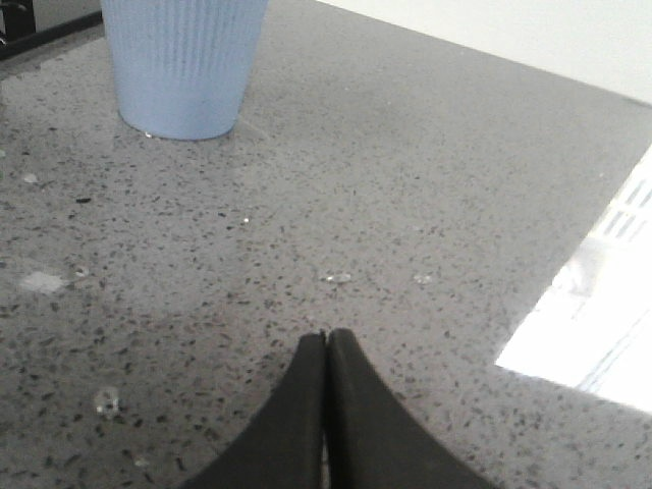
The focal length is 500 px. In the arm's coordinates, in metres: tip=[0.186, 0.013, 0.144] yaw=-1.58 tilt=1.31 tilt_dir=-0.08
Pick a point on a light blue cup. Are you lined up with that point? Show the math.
Light blue cup: at (181, 53)
Spot straight below the gripper: (309, 441)
Offset right in the picture ≈ -0.062 m
Offset up in the picture ≈ 0.132 m
Picture right, in the arm's axes = (cos(yaw), sin(yaw)) = (cos(-1.58), sin(-1.58)) = (-0.009, -1.000)
Picture up, in the arm's axes = (-sin(yaw), cos(yaw)) = (1.000, -0.009)
Move = offset right × picture right + offset up × picture up = -0.062 × (-0.009, -1.000) + 0.132 × (1.000, -0.009) = (0.133, 0.061) m
Target = tip + move = (0.186, 0.013) + (0.133, 0.061) = (0.319, 0.074) m
Length of the move = √(0.133² + 0.061²) = 0.146 m
Lined up (within 0.02 m)? 0.146 ≥ 0.02, so no
